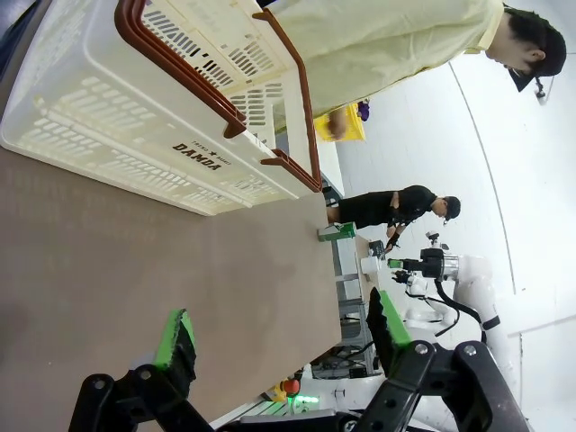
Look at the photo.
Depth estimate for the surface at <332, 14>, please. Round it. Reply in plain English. The depth is 0.6 m.
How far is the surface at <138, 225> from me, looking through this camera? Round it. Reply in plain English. The surface at <138, 225> sits about 0.4 m away.
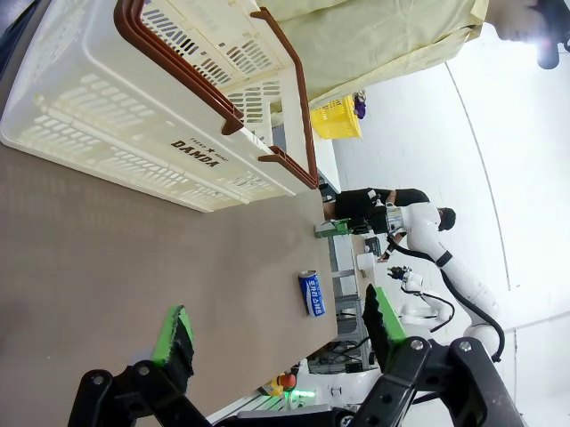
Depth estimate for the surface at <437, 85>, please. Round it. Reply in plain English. The depth is 4.3 m.
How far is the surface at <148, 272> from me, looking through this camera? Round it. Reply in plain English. The surface at <148, 272> sits about 0.4 m away.
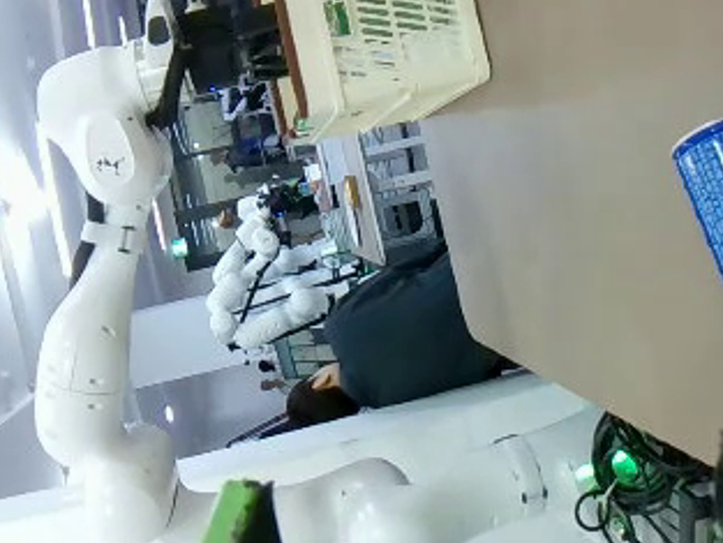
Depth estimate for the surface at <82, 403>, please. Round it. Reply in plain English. The depth is 0.9 m.
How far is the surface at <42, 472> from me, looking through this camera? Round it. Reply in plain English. The surface at <42, 472> sits about 3.6 m away.
